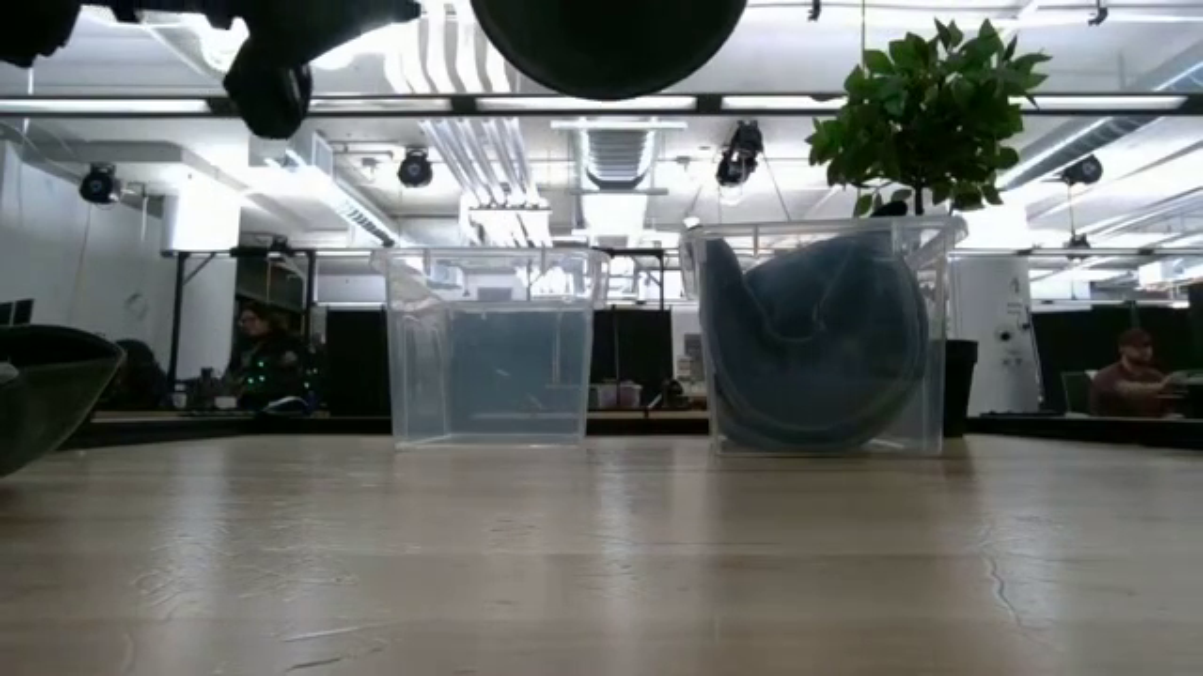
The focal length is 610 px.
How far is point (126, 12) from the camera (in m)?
0.31
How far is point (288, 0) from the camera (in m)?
0.35
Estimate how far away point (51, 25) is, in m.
0.35
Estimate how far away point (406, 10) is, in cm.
35.0
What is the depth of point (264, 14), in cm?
33.7
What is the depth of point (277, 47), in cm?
34.1
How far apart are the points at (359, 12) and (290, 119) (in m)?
0.08
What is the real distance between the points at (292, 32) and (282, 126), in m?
0.06
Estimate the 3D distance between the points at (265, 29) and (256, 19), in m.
0.01
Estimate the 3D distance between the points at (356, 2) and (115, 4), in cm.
11.4
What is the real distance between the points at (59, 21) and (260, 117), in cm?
11.9
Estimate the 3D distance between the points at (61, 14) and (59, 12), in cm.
0.1
